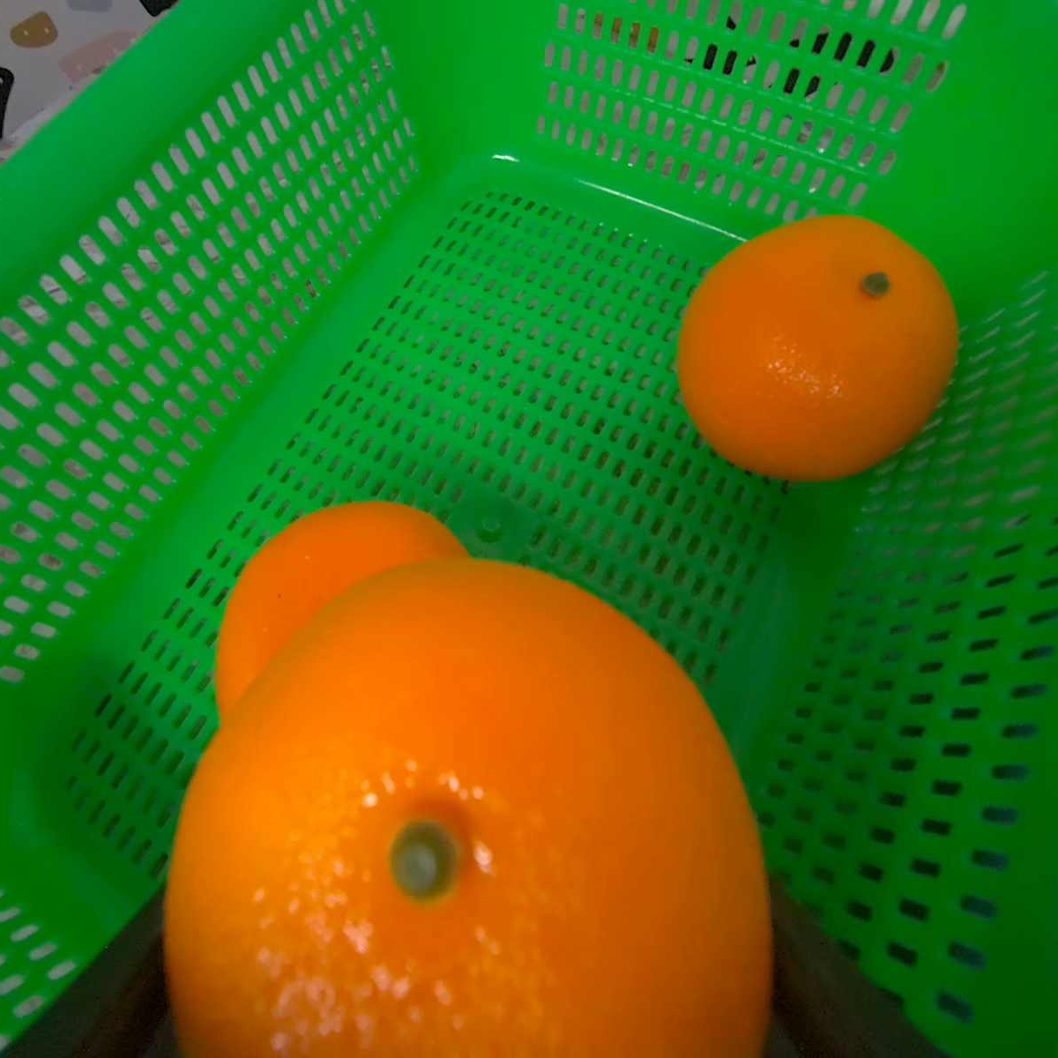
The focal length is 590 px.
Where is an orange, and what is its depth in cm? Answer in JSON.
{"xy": [466, 865], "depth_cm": 5.7}
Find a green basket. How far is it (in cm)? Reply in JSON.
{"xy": [331, 266], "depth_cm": 23.4}
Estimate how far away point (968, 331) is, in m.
0.191
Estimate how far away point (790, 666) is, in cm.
17.7
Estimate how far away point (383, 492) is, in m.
0.212
